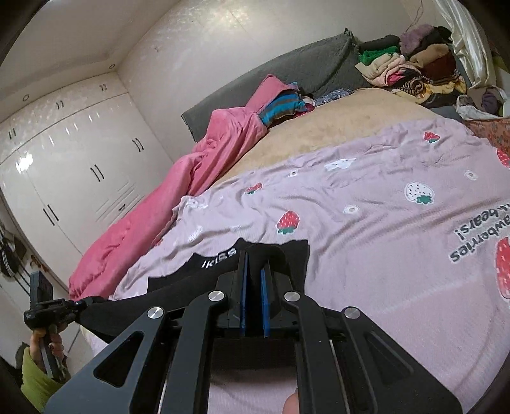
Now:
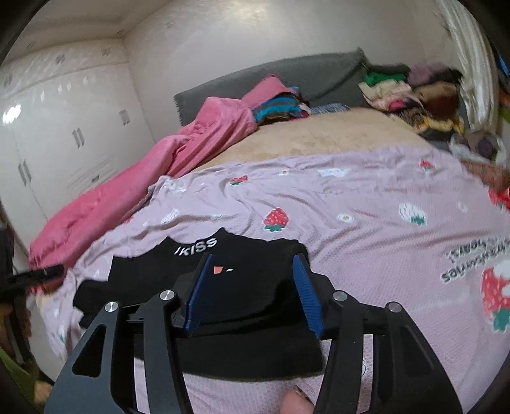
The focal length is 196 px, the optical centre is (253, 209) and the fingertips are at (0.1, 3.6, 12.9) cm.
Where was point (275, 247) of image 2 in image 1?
[286, 249]
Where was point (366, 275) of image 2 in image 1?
[371, 265]
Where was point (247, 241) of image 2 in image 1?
[262, 247]
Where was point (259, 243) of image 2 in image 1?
[273, 247]
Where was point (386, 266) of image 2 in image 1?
[391, 253]
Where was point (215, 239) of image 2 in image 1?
[235, 249]
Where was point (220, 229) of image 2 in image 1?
[238, 239]
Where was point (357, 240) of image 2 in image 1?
[362, 231]
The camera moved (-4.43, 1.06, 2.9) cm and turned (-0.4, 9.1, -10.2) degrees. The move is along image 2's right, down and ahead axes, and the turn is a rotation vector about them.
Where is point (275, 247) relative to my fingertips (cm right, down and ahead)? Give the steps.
Match in image 1: (286, 249)
Lens distortion: small
With the camera's turn undone = (286, 249) rotated by (0.4, -9.1, 10.2) degrees = (247, 250)
Disparity in x = 247 - 275 = -28 px
Pixels from centre = 247 - 253 = -6 px
Depth = (focal length * move right - pixels from centre * move ahead) / disparity = (196 * (-4.43) - (-6) * 2.9) / (-28) = (-868.28 - (-17.4)) / (-28) = -850.88 / (-28) = 30.4 cm
Right of the camera = (x - centre x) * depth / focal length = (275 - 253) * 30.4 / 196 = 3.4 cm
Down from the camera = (y - centre y) * depth / focal length = (247 - 209) * 30.4 / 196 = 5.9 cm
From the fingertips = (right, down, depth) - fingertips = (3.4, 5.9, 30.4) - (0.1, 3.6, 12.9) = (3.3, 2.3, 17.5) cm
Is that point where the fingertips would close? no
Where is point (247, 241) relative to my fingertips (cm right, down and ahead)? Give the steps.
Match in image 1: (262, 247)
Lens distortion: small
With the camera's turn undone = (262, 247) rotated by (0.4, -9.1, 10.2) degrees = (224, 244)
Disparity in x = 224 - 247 = -23 px
Pixels from centre = 224 - 253 = -29 px
Depth = (focal length * move right - pixels from centre * move ahead) / disparity = (196 * (-4.43) - (-29) * 2.9) / (-23) = (-868.28 - (-84.1)) / (-23) = -784.18 / (-23) = 34.1 cm
Right of the camera = (x - centre x) * depth / focal length = (247 - 253) * 34.1 / 196 = -1.0 cm
Down from the camera = (y - centre y) * depth / focal length = (241 - 209) * 34.1 / 196 = 5.6 cm
From the fingertips = (right, down, depth) - fingertips = (-1.0, 5.6, 34.1) - (0.1, 3.6, 12.9) = (-1.1, 2.0, 21.2) cm
Is that point where the fingertips would close? no
